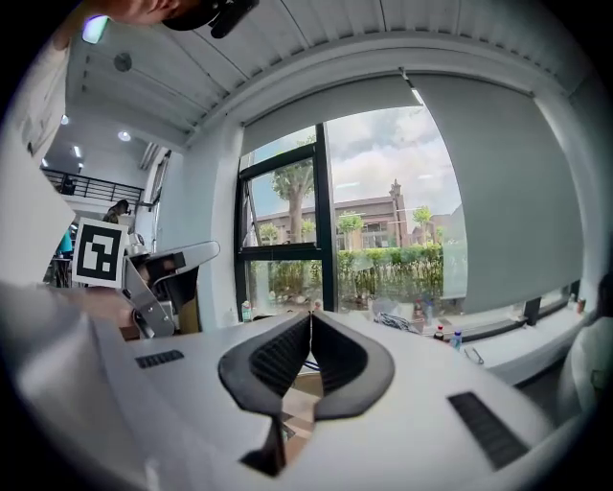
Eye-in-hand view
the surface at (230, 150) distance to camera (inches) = 48.3
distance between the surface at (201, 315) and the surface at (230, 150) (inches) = 67.0
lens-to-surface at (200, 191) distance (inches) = 47.6
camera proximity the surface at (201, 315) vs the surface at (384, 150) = surface at (384, 150)
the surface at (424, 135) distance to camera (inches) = 27.1
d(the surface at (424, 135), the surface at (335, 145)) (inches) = 25.5
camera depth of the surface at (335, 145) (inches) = 38.2
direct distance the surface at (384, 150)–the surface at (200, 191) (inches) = 65.7
